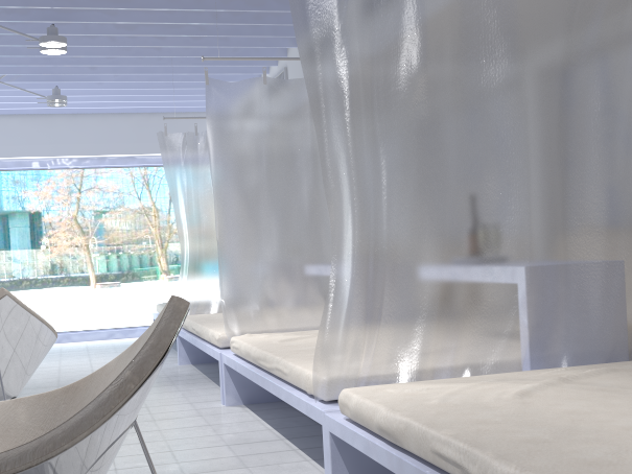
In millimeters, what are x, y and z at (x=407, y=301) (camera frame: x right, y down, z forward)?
(319, 223, 3208)

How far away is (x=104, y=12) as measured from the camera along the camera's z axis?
6.25 m

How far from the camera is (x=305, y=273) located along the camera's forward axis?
5379 millimetres

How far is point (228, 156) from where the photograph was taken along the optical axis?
207 inches

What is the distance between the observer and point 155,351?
2.04m

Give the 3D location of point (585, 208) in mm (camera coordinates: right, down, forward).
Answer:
(993, -105, 3416)

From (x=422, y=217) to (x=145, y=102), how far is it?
703cm

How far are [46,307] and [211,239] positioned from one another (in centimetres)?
483

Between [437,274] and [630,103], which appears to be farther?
[630,103]

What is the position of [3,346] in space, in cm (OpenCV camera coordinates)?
(-144, 50, 426)

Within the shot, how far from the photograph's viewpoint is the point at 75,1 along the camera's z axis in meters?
5.86

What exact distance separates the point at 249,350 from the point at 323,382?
1420 mm

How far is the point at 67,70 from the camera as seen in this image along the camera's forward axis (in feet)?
25.8

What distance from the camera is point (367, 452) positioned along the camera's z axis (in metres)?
2.66

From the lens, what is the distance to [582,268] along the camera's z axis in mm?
3420

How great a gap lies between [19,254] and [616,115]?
938cm

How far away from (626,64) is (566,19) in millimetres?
276

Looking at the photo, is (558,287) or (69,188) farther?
(69,188)

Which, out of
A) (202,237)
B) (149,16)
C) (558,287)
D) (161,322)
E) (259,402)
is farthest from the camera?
(202,237)

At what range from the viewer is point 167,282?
11912mm

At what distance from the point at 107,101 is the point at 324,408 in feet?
22.3

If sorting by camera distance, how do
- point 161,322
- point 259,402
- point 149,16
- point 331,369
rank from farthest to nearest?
point 149,16
point 259,402
point 331,369
point 161,322

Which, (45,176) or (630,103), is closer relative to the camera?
(630,103)
